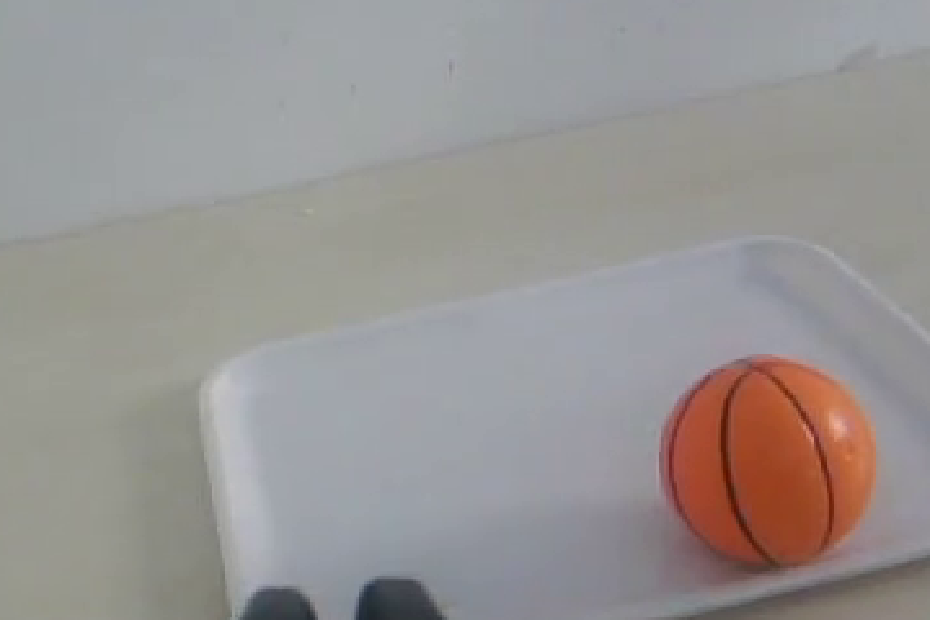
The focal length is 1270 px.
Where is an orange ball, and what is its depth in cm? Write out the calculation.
Position in the image: (765, 445)
Endpoints: (694, 384), (844, 534)
Size in the image = sqrt((844 - 694)^2 + (534 - 384)^2) = 212 px
Actual size: about 5.9 cm
Depth = focal length * actual size / size in the image = 1270 * 5.9 / 212 = 35.3 cm
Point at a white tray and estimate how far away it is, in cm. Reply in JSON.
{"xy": [468, 450], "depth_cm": 46.4}
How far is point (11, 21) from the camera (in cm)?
62.7
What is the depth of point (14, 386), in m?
0.565
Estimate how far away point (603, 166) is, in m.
0.655
